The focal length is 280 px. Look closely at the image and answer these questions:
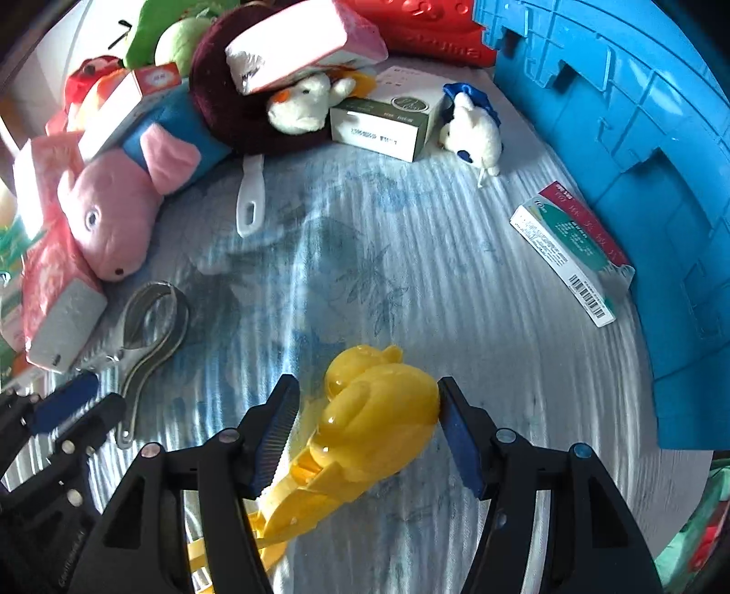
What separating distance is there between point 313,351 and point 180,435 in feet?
0.314

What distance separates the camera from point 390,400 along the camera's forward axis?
90mm

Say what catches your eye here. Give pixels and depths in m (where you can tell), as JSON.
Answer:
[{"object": "dark maroon cushion", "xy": [237, 101], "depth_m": 0.146}, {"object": "flat barcoded medicine box", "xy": [570, 251], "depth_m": 0.152}, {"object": "blue plastic crate", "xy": [639, 137]}, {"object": "white plastic handle", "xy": [251, 201], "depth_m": 0.171}, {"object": "green-and-white box", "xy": [383, 124], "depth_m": 0.178}, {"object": "yellow duck-shaped clamp", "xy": [379, 411], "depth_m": 0.088}]

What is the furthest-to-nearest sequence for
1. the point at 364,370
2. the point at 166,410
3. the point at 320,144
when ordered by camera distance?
the point at 320,144 → the point at 166,410 → the point at 364,370

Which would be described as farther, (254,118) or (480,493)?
(254,118)

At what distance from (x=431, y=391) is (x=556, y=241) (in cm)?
14.1

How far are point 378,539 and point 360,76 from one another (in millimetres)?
308

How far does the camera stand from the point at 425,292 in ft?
0.521

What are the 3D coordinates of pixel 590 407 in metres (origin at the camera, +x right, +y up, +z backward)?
(0.149, -0.065, -0.131)

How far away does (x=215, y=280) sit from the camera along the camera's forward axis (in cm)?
16.0

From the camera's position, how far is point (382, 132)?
185 mm

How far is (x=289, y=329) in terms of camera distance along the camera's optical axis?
14.9 cm

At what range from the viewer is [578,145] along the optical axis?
182 mm

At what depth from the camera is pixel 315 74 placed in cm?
15.4

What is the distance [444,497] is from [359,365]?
0.283ft

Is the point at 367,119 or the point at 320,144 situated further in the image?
the point at 320,144

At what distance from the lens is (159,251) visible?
169mm

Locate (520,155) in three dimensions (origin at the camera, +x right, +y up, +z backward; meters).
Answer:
(0.155, 0.151, -0.216)
